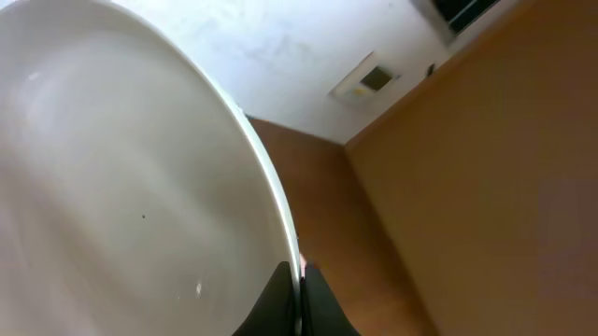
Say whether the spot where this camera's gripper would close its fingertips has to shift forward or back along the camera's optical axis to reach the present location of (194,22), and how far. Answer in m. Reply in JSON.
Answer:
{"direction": "forward", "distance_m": 0.346}

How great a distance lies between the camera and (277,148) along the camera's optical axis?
658 mm

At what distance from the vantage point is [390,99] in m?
0.79

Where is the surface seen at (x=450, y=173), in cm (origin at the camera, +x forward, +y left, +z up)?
(71.6, -36.7, -1.5)

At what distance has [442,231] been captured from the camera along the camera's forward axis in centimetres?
71.0

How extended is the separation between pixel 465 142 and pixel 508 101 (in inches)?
4.75

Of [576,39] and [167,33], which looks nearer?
[167,33]

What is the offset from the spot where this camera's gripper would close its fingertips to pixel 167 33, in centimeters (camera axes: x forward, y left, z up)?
(34.3, 18.7, 23.0)

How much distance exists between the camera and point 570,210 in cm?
57.1

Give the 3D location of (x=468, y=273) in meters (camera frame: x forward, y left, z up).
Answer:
(0.663, -0.380, -0.234)

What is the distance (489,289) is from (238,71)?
67.5cm

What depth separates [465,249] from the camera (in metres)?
0.67

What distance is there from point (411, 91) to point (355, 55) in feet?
0.85

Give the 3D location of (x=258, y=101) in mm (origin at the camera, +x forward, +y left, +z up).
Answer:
(627, 78, 136)

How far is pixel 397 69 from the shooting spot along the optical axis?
0.70 m

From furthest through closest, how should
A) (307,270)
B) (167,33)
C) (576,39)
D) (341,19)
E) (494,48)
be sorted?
(494,48) > (576,39) > (341,19) > (167,33) > (307,270)

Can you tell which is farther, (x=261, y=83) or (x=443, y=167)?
(x=443, y=167)

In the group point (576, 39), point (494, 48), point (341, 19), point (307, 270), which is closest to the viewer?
point (307, 270)

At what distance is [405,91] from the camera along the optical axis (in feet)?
2.58

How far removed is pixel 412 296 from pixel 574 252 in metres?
0.31

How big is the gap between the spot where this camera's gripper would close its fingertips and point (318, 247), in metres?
0.48

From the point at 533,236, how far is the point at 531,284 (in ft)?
0.31

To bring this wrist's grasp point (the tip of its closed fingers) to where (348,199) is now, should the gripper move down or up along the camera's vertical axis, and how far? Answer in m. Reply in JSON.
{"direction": "down", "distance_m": 0.044}

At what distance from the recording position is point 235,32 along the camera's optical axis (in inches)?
18.82

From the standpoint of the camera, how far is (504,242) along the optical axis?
63.0 centimetres

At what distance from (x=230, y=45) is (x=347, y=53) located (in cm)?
23.6
